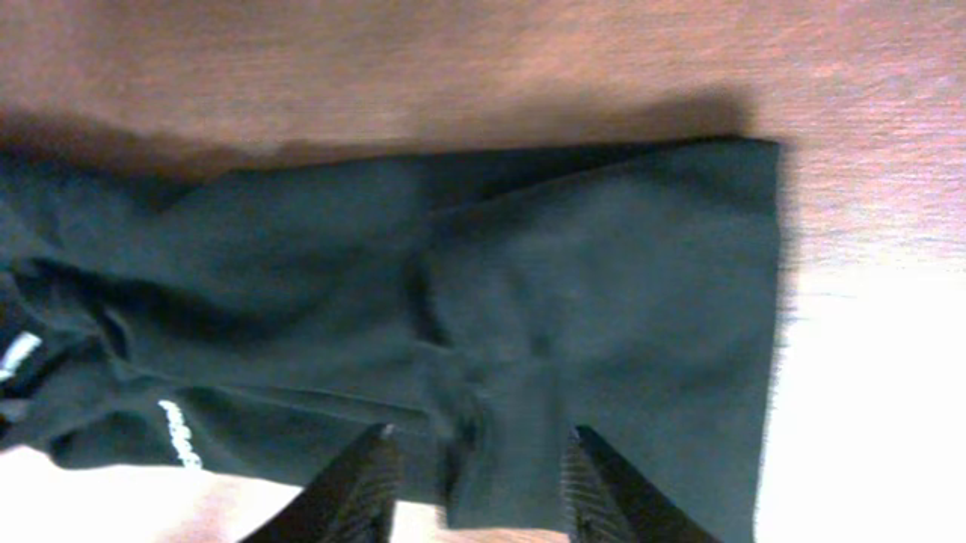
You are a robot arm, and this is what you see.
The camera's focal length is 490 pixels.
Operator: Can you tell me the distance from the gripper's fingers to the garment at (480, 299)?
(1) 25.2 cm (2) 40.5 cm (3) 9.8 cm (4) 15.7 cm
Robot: (3) 9.8 cm
